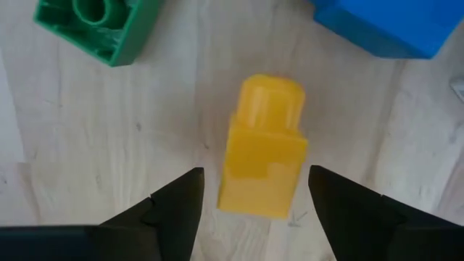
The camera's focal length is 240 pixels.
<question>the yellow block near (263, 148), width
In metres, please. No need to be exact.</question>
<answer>About 0.03 metres.</answer>
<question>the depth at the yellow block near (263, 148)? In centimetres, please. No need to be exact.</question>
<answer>About 9 centimetres.</answer>
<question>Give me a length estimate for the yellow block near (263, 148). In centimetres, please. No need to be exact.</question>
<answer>About 6 centimetres.</answer>
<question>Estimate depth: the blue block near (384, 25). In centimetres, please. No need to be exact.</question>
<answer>About 8 centimetres.</answer>
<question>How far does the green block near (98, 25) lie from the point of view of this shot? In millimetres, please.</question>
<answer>About 87 millimetres.</answer>
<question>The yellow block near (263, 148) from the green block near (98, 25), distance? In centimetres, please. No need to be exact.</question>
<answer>About 8 centimetres.</answer>
